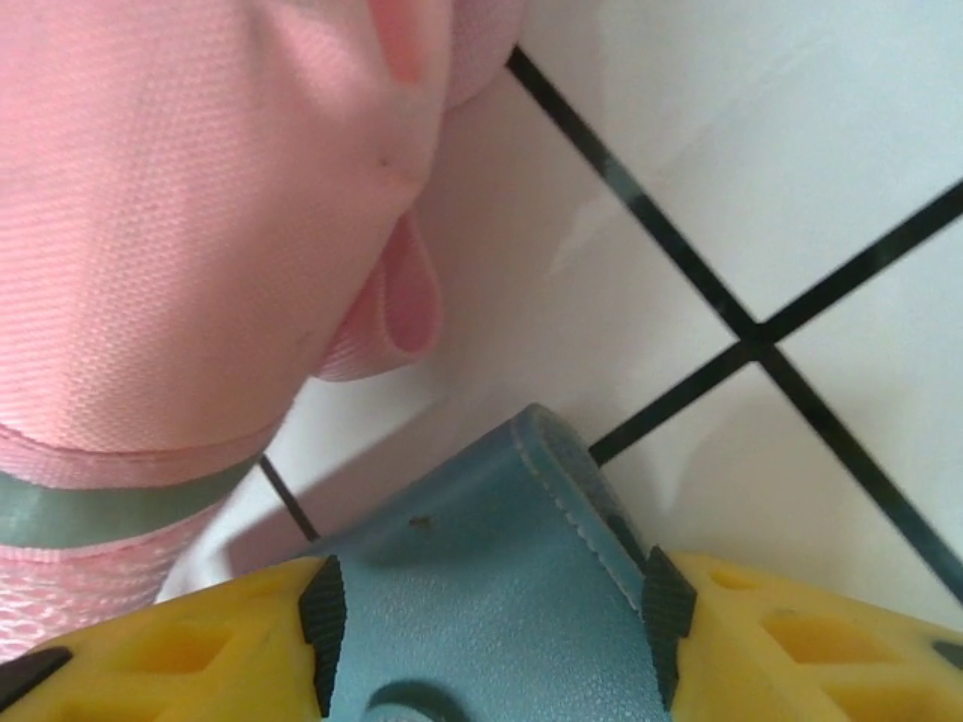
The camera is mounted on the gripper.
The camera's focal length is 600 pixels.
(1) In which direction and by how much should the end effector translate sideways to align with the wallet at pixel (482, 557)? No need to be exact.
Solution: Left 2 mm
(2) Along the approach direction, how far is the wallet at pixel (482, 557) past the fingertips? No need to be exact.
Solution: 8 mm
